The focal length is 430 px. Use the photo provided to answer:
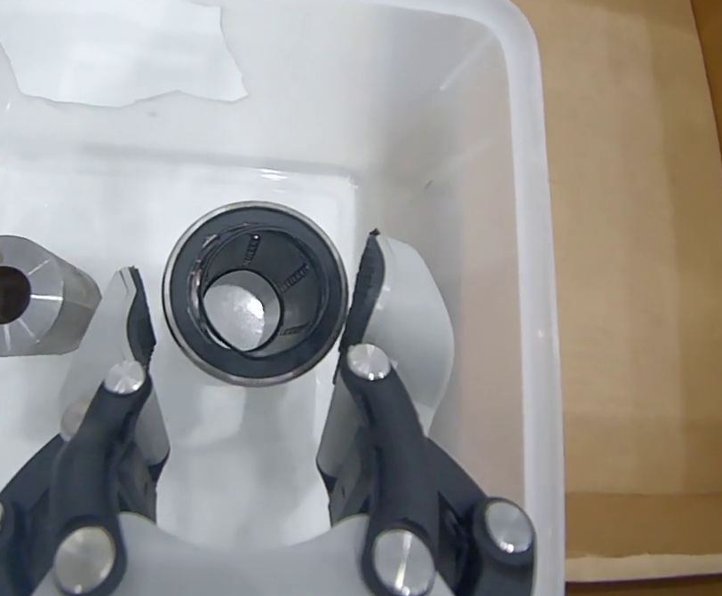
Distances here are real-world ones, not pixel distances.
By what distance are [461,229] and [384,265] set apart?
36 mm

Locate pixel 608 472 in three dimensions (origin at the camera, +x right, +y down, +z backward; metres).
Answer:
(0.113, 0.081, -0.224)

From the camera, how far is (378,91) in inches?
5.64

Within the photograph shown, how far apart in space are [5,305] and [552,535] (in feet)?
0.525

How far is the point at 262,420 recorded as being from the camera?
0.584 ft

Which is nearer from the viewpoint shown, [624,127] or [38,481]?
[38,481]

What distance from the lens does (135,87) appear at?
0.147 meters

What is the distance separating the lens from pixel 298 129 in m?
0.163

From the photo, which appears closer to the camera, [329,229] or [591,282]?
[329,229]

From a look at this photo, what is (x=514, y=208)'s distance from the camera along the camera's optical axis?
11.2 centimetres

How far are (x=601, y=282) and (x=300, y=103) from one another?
0.578 feet

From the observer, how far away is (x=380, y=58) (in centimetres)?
12.7

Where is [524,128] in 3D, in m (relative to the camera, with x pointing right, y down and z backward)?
(0.041, -0.043, -0.114)

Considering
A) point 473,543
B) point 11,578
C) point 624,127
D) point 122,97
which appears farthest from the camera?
point 624,127

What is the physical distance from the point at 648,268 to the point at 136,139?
26.1cm

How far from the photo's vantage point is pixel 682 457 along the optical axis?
9.39 inches

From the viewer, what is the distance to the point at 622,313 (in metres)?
0.237

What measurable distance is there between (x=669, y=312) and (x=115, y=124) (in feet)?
0.925

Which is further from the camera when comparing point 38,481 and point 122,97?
point 122,97

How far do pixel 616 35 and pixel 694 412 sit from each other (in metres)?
0.211

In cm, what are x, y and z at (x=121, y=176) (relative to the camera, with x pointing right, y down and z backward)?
(-10.6, -5.4, -16.8)

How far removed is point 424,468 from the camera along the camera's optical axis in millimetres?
77

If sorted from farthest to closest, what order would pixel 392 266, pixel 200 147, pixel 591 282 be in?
pixel 591 282 → pixel 200 147 → pixel 392 266
